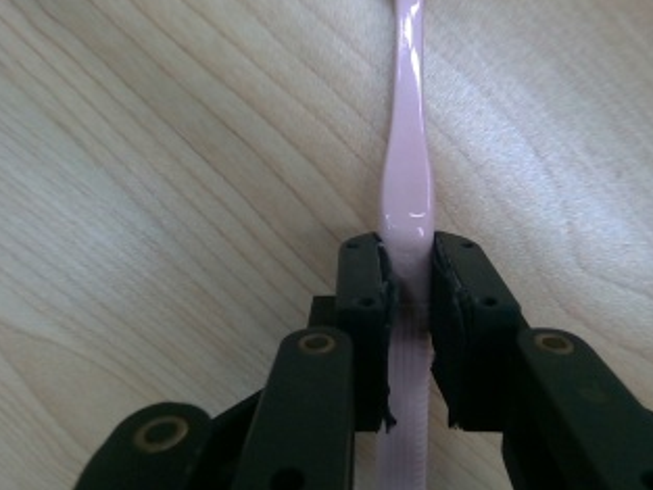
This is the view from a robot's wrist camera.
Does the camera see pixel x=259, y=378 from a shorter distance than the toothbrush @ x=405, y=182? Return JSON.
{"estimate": false}
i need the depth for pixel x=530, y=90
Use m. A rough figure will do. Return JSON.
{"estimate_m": 0.11}
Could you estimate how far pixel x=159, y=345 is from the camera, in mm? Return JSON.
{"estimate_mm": 128}
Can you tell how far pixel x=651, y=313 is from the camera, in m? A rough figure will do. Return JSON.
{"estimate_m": 0.11}
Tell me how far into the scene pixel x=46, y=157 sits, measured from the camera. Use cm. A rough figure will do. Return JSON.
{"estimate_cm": 13}
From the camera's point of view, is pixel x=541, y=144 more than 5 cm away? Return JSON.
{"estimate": true}
